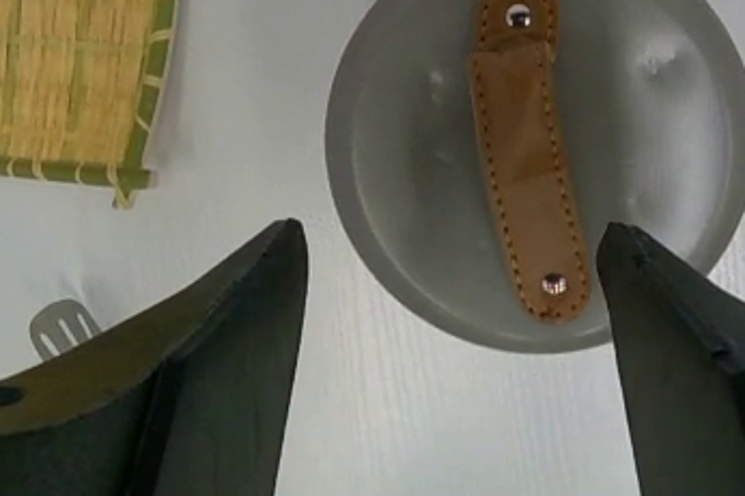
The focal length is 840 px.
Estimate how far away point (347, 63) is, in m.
0.212
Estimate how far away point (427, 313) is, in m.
0.216
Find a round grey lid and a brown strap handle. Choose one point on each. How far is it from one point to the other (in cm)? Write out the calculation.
Round grey lid: pixel (653, 95), depth ~ 20.3 cm
Brown strap handle: pixel (519, 11), depth ~ 20.1 cm
Offset in the image plane ~ 3.8 cm
Depth offset = 20.3 - 20.1 = 0.2 cm
Distance = sqrt(offset in the image plane**2 + depth offset**2) = sqrt(3.8**2 + 0.2**2) = 3.8 cm
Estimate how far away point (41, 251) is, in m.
0.393
